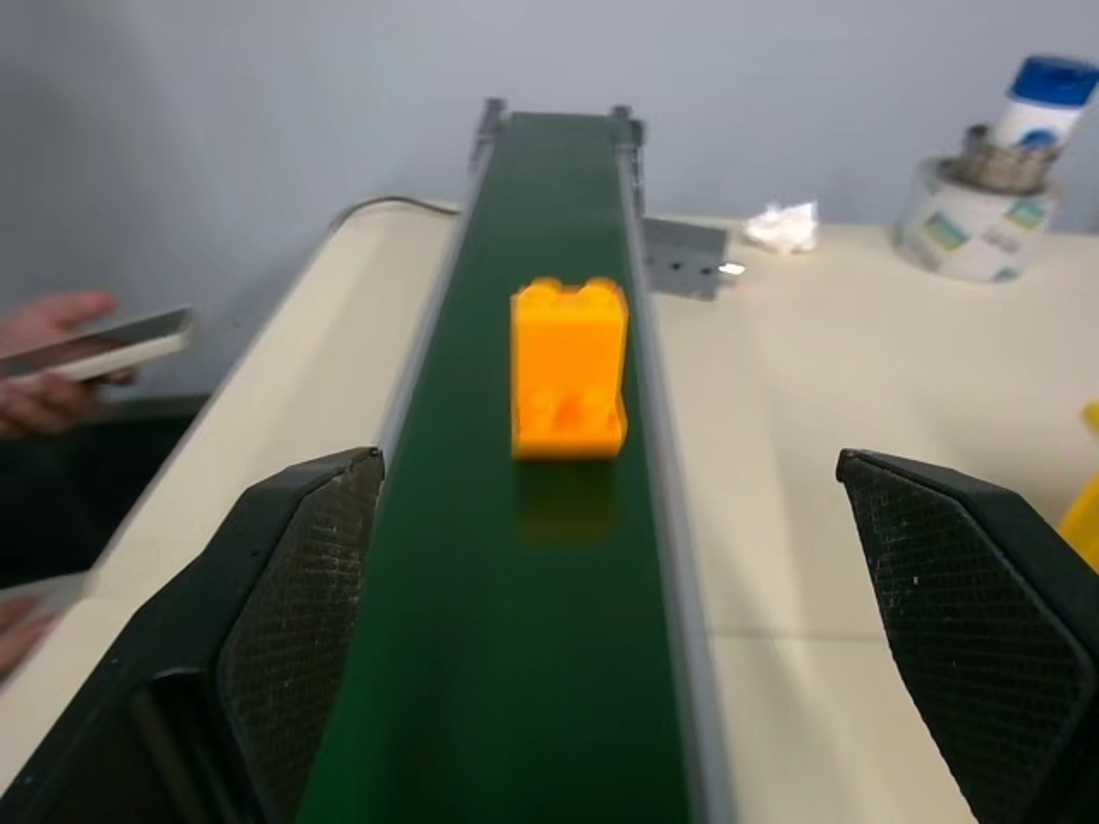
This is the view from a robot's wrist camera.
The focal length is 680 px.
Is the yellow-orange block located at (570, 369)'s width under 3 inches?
yes
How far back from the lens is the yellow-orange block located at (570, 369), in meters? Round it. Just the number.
0.19
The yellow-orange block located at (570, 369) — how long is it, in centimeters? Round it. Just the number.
5
